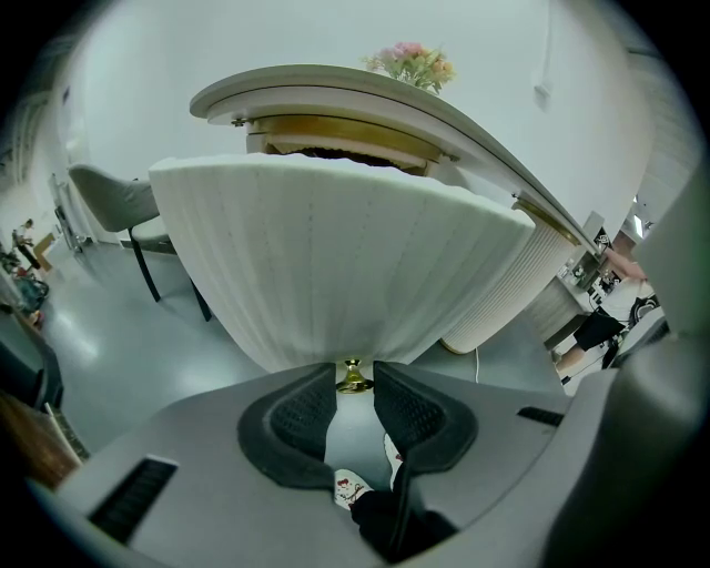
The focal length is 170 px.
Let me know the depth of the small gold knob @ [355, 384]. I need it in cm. Approx. 9.9cm.
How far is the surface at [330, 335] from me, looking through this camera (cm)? Approx. 9.2cm.
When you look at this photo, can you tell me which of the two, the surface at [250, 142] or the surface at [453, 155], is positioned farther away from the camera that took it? The surface at [453, 155].
